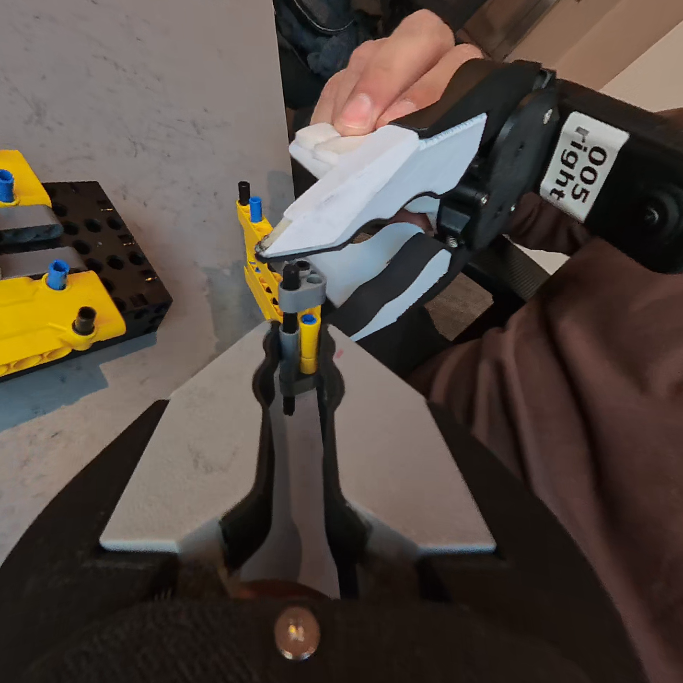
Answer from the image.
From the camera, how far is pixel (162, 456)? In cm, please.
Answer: I'd estimate 7.5 centimeters.
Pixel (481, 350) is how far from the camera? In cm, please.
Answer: Roughly 31.2 centimeters from the viewpoint.
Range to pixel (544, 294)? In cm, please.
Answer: Roughly 32.5 centimeters from the viewpoint.
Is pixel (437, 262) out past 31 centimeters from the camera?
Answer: no
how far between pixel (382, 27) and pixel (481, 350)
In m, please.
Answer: Close to 0.894 meters.
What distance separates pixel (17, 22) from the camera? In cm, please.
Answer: Close to 18.5 centimeters.
